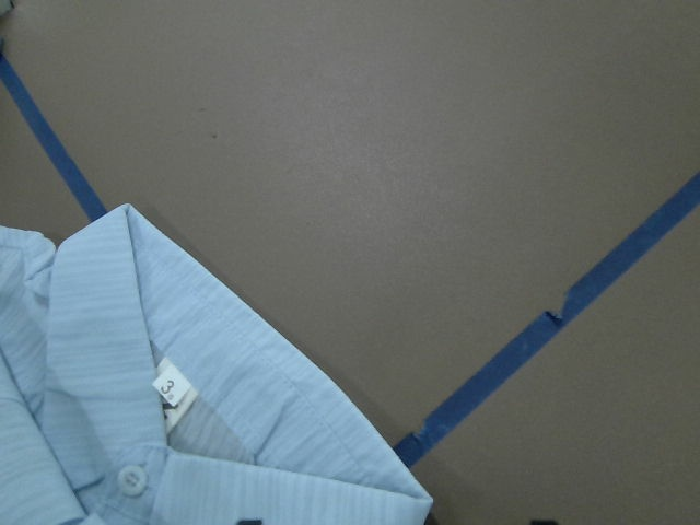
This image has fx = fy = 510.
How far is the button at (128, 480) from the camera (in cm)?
21.1
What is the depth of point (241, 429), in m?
0.208
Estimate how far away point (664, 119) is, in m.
0.235
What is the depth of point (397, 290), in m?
0.225
